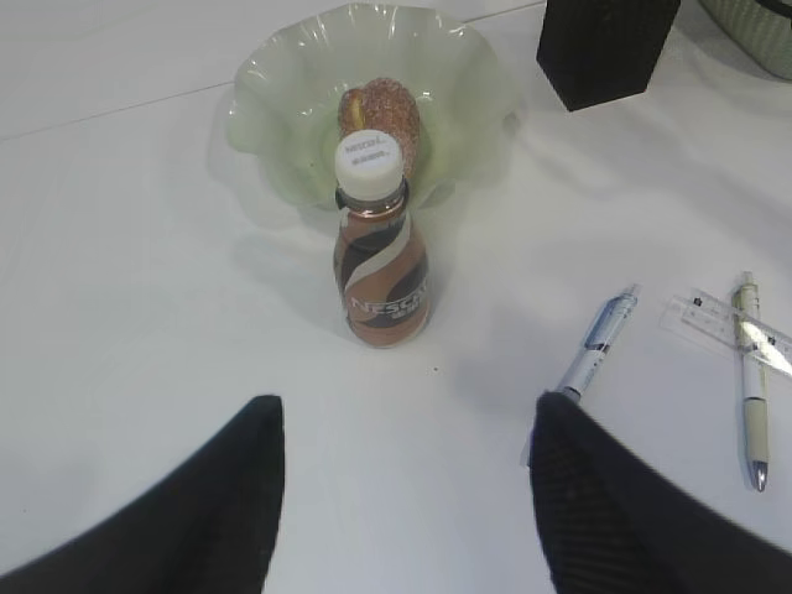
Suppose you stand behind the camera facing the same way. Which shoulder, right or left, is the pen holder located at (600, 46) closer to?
Right.
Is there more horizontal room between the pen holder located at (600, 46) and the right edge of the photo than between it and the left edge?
No.
